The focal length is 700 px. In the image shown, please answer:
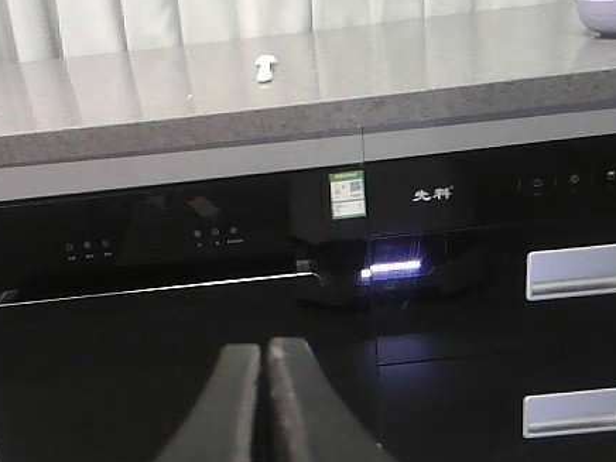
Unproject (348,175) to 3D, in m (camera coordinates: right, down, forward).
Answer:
(0.052, -0.072, 0.913)

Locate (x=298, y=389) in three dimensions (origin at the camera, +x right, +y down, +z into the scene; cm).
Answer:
(-0.1, 2.2, 9.9)

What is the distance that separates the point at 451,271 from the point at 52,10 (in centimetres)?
99.9

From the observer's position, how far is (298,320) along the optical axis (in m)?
0.989

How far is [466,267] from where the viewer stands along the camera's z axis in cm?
97.7

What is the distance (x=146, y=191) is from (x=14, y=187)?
168 millimetres

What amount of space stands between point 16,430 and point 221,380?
1045mm

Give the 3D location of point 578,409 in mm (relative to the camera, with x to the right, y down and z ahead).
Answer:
(397, 263, 1084)

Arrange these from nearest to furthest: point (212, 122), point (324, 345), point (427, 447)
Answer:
point (212, 122)
point (324, 345)
point (427, 447)

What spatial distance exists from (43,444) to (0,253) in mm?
312

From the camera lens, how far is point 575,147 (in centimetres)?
91.9

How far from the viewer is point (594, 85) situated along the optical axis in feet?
2.850

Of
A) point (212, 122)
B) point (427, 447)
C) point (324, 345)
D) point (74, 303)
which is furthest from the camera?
point (427, 447)

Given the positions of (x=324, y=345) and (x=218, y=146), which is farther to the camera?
(x=324, y=345)

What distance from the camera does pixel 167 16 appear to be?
4.642 ft

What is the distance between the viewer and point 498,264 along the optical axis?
980mm

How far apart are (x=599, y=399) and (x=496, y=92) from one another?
50.7 cm

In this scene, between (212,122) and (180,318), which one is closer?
(212,122)

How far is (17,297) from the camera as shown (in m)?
0.938

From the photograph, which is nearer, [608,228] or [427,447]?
[608,228]

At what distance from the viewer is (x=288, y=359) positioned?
0.357ft

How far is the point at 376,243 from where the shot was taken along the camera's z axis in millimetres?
954

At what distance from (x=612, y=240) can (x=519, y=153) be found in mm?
186
